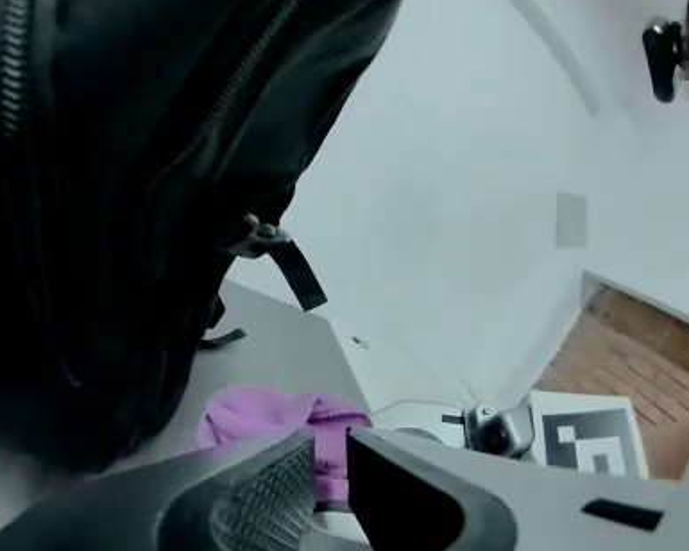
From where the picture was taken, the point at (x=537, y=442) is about 12.1cm away.
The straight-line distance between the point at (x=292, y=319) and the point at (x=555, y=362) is 120.2cm.
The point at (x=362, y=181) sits 77.3cm from the camera.
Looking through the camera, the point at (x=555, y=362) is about 105.3cm away.
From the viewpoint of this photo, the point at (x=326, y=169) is 73.4cm away.
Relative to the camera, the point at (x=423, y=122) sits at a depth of 76.7cm.
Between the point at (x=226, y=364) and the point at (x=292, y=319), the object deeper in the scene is the point at (x=292, y=319).
